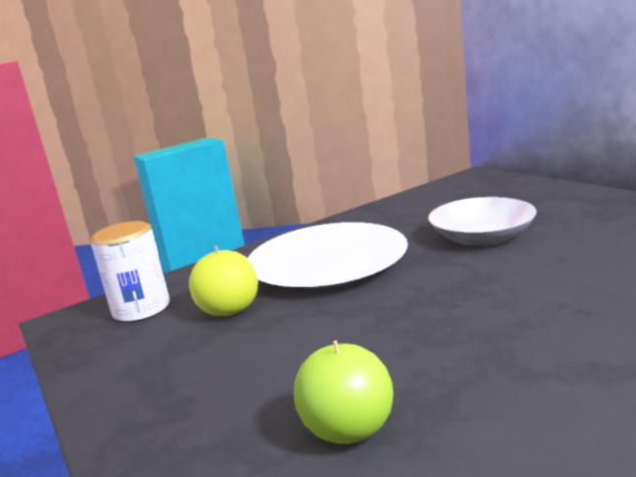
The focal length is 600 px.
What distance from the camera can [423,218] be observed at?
932mm

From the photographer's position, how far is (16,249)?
2.167 m

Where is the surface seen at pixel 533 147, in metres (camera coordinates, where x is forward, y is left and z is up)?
(1.039, -0.369, 0.156)

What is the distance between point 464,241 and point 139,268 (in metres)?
0.412

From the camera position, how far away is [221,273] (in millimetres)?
669

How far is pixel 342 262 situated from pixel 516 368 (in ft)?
1.030

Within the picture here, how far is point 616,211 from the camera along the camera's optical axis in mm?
845

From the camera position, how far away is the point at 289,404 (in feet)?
1.726

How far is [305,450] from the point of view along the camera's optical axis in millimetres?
467

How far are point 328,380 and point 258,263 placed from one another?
38.2 centimetres

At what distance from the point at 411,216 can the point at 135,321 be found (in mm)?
456

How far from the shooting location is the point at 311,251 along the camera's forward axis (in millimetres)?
854

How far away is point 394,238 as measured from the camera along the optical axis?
0.814 m

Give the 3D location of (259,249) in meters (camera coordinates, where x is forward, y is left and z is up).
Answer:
(0.840, 0.082, -0.016)

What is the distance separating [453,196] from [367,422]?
2.094 ft

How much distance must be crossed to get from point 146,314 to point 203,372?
0.540 ft

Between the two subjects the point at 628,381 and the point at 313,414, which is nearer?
the point at 313,414

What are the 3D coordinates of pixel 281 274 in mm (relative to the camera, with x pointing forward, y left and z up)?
(789, 48, -48)

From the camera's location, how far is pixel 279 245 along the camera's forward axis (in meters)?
0.860
